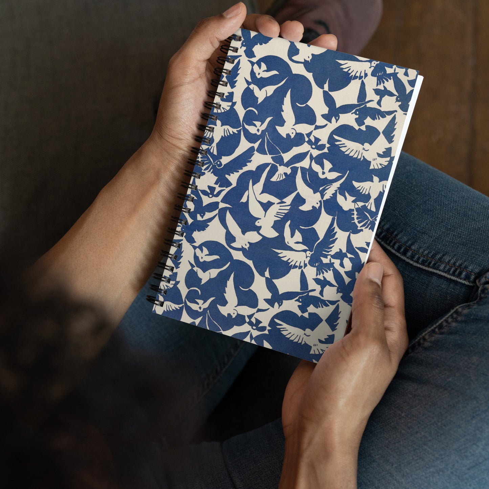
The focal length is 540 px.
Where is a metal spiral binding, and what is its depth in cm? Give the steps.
Location: (193, 172)
Opposite edges: (154, 304), (232, 36)
Size in the image = sqrt((232 - 154)**2 + (304 - 36)**2) = 279 px
True size ~ 19.5 cm
Depth = focal length * true size / size in the image = 540 * 19.5 / 279 = 37.7 cm
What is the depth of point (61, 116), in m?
0.48
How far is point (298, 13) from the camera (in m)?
0.49
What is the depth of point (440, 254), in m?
0.37
